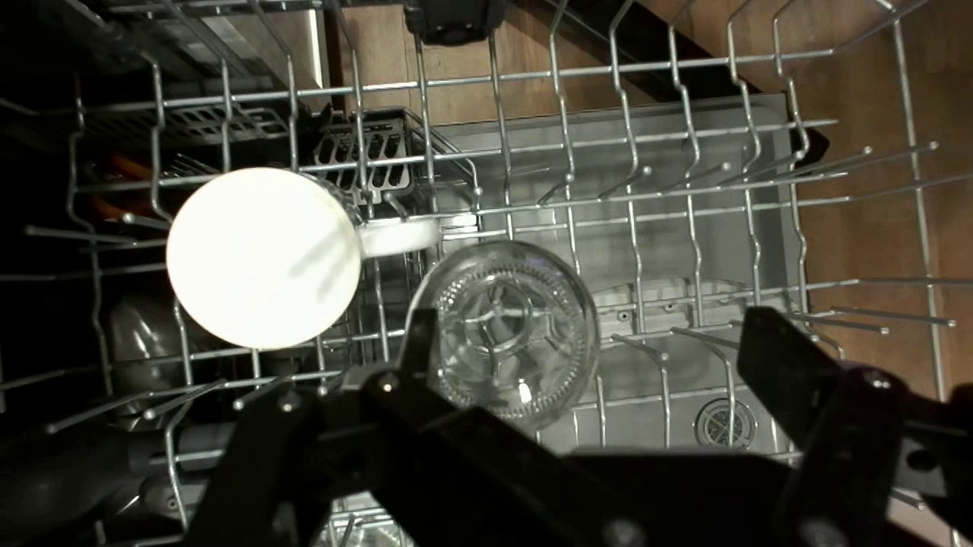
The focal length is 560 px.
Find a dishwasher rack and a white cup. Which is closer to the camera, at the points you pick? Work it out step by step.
Dishwasher rack: at (359, 344), depth ~ 36.3 cm
White cup: at (271, 244), depth ~ 24.4 cm
Comparison: 24.4 < 36.3
Closer to the camera: white cup
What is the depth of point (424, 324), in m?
0.143
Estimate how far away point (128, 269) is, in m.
0.343
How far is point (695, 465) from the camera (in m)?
0.094
